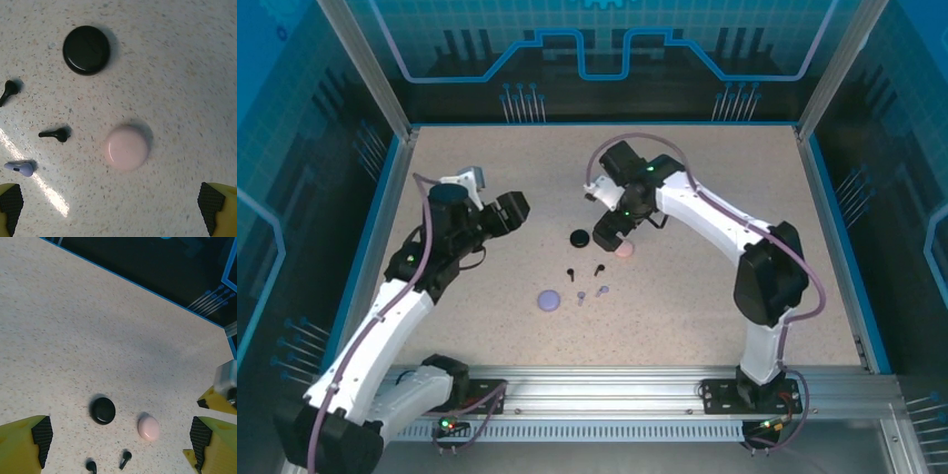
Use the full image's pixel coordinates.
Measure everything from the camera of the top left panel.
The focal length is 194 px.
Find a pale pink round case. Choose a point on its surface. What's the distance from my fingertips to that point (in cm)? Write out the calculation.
Where the fingertips would meet: pixel (109, 192), depth ≈ 9.3 cm
Pale pink round case: pixel (126, 147), depth ≈ 20.2 cm
Forward = object depth - fingertip depth = 20.2 - 9.3 = 10.9 cm
Right of the fingertips ≈ 1.9 cm
Down from the fingertips ≈ -0.6 cm
Total distance = √(forward² + right² + down²) = √(10.9² + 1.9² + (-0.6)²) = 11.1 cm
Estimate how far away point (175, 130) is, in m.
0.220
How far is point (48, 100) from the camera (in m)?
0.215
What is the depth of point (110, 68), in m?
0.211
